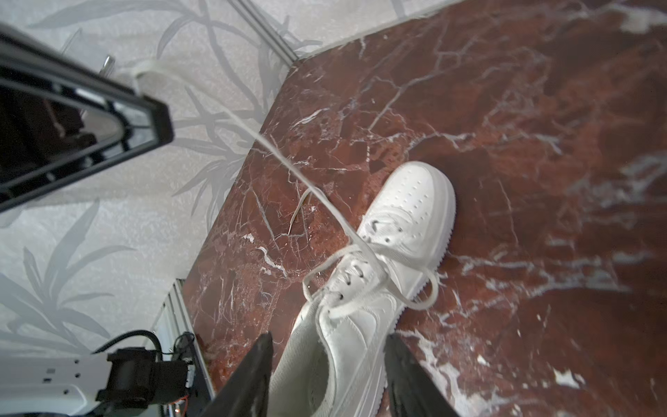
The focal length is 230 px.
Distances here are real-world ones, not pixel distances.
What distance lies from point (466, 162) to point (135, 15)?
0.735 metres

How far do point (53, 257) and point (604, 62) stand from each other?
96.4 centimetres

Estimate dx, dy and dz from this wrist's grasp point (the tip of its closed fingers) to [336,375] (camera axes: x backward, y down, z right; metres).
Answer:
(-0.090, 0.071, 0.010)

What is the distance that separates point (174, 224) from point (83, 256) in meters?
0.199

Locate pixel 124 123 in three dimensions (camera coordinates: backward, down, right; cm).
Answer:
(-9.4, -3.2, -8.0)

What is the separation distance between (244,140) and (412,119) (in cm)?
55.5

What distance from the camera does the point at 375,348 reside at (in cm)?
20.4

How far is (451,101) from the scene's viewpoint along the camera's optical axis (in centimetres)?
30.5

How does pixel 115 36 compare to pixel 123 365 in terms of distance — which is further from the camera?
pixel 115 36

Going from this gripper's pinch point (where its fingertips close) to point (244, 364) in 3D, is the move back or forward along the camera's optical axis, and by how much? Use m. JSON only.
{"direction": "back", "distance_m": 0.019}

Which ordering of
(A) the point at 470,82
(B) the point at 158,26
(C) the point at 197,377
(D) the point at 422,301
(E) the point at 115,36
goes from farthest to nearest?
(B) the point at 158,26 > (E) the point at 115,36 > (C) the point at 197,377 > (A) the point at 470,82 > (D) the point at 422,301

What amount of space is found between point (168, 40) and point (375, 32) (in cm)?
49.4

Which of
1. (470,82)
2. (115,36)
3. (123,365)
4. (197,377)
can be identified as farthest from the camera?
(115,36)

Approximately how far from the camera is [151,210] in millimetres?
631

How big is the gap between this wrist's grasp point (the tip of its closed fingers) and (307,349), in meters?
0.149

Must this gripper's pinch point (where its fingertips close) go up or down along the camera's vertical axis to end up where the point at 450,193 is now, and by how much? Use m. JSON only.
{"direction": "up", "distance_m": 0.066}

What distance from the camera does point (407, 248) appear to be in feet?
0.700

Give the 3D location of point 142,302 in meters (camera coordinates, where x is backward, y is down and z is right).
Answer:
(-0.670, 0.248, -0.519)

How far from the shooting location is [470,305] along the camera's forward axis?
21.6cm

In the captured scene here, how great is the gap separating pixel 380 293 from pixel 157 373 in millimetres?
445

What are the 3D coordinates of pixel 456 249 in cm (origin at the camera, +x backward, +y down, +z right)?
(-24.1, 3.8, 13.5)

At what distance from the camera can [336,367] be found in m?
0.185

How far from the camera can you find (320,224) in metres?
0.384

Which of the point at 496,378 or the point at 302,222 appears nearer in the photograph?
the point at 496,378

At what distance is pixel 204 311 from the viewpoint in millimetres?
532

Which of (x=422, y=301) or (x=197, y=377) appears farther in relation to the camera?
(x=197, y=377)

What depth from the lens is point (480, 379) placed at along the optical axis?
195 millimetres
